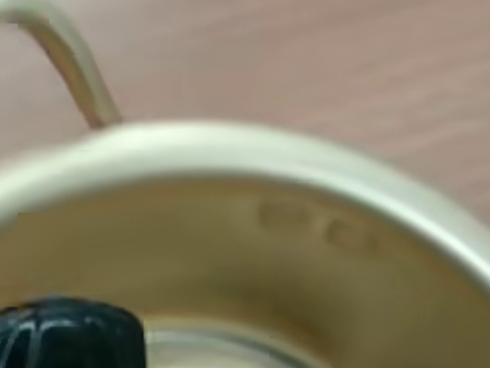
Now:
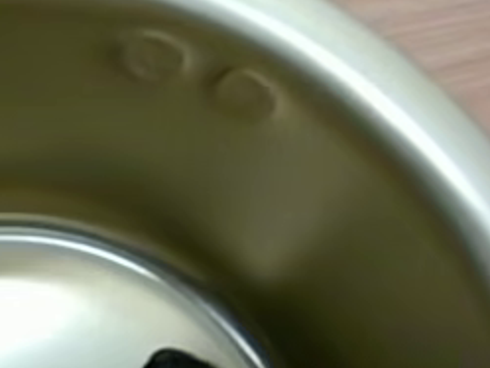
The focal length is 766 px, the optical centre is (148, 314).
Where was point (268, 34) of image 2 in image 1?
[361, 195]
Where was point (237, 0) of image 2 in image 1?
[337, 174]
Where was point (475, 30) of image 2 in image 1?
out of view
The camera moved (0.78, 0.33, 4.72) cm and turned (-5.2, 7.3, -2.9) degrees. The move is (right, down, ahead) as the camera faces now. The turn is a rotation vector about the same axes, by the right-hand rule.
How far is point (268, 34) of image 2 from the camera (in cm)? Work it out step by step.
Match in image 1: (361, 195)
Lens distortion: small
Without the rotation = (361, 195) rotated by (5.2, -7.3, 2.9) degrees = (269, 135)
Disparity in y = 135 − 34 = 101 px
Pixels from centre = 135 − 314 = -179 px
Depth = (focal length × move down − pixels from centre × move ahead) ÷ disparity = (766 × 0.33 − (-179) × 4.72) ÷ 101 = (252.78 − (-844.88)) ÷ 101 = 1097.66 ÷ 101 = 10.9 cm
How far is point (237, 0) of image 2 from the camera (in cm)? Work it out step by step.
Match in image 1: (337, 174)
Lens distortion: small
Without the rotation = (337, 174) rotated by (5.2, -7.3, 2.9) degrees = (247, 112)
Disparity in y = 112 − 0 = 112 px
Pixels from centre = 112 − 314 = -202 px
Depth = (focal length × move down − pixels from centre × move ahead) ÷ disparity = (766 × 0.33 − (-202) × 4.72) ÷ 112 = (252.78 − (-953.44)) ÷ 112 = 1206.22 ÷ 112 = 10.8 cm
